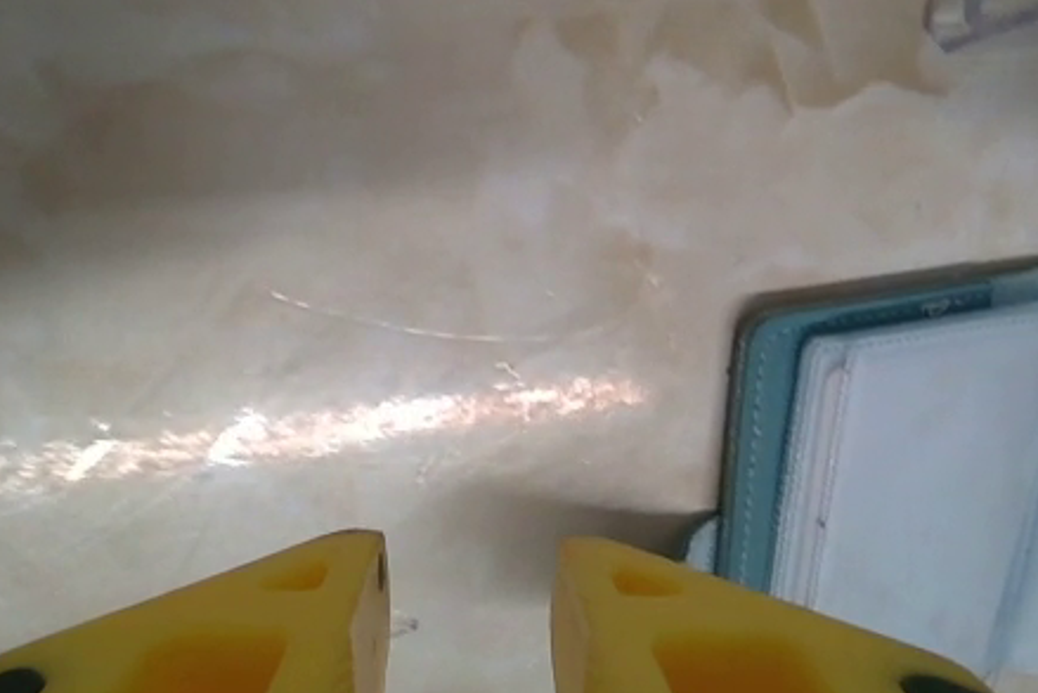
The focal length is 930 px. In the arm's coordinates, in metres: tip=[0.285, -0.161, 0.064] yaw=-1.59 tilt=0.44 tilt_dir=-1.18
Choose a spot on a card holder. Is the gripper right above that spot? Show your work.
Card holder: at (977, 469)
Where the gripper would land: (335, 378)
Gap right in the picture ≈ 0.128 m
Gap up in the picture ≈ -0.037 m
Picture right, in the arm's axes = (cos(yaw), sin(yaw)) = (cos(-1.59), sin(-1.59)) = (-0.019, -1.000)
Picture up, in the arm's axes = (-sin(yaw), cos(yaw)) = (1.000, -0.019)
Move = gap right * picture right + gap up * picture up = 0.128 * (-0.019, -1.000) + (-0.037) * (1.000, -0.019) = (-0.039, -0.127) m
Target = tip + move = (0.285, -0.161) + (-0.039, -0.127) = (0.246, -0.288) m
Length of the move = sqrt((-0.039)^2 + (-0.127)^2) = 0.133 m
Lined up (within 0.02 m)? 0.133 >= 0.02, so no
